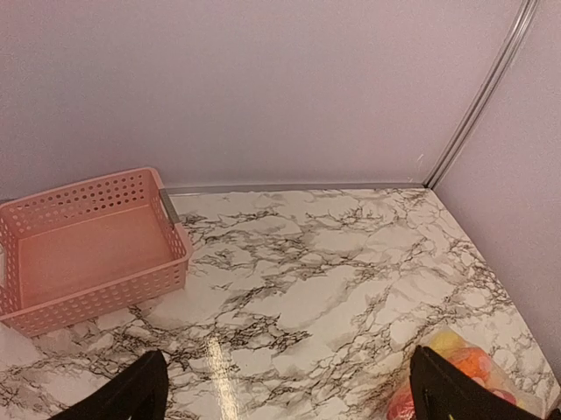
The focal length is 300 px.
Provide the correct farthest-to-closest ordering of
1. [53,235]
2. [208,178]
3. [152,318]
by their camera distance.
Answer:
[208,178] > [53,235] > [152,318]

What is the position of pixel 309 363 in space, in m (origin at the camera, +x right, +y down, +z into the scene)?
(0.035, 0.212, 0.389)

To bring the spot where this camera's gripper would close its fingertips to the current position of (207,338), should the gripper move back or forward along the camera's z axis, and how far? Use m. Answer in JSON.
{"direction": "forward", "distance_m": 0.287}

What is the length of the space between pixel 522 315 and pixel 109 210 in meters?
0.96

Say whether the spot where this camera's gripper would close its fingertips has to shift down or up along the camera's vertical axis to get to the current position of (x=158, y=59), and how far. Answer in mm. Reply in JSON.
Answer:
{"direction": "up", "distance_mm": 302}

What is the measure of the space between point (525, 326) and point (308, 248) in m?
0.59

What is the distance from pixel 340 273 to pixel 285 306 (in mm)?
130

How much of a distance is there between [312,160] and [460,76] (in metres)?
0.45

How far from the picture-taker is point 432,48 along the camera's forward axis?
52.6 centimetres

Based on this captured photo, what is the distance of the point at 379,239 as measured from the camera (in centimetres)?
61.4

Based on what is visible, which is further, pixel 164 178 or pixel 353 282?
pixel 164 178

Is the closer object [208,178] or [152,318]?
[152,318]

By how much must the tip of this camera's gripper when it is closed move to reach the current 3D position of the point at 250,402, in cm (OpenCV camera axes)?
(-4.7, 18.9, 23.8)

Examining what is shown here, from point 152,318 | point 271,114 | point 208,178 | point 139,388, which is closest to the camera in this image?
point 139,388

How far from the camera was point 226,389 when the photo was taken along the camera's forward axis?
335 mm

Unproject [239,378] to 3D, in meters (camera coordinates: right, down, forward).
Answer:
(-0.061, 0.217, 0.351)

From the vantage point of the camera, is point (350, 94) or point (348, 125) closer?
point (350, 94)

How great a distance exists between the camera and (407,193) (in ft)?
2.55

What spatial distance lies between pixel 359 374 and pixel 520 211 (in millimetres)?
593

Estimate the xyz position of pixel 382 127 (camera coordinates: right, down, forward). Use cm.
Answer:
(22.9, -21.0, 65.6)

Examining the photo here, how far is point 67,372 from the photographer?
279mm

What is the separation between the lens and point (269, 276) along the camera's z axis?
0.48 m

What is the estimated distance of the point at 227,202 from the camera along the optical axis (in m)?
0.58

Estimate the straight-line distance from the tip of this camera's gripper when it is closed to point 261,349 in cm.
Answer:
32.7

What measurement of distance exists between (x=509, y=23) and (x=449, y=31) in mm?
238

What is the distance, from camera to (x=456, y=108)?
2.224 feet

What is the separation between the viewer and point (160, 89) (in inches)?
17.20
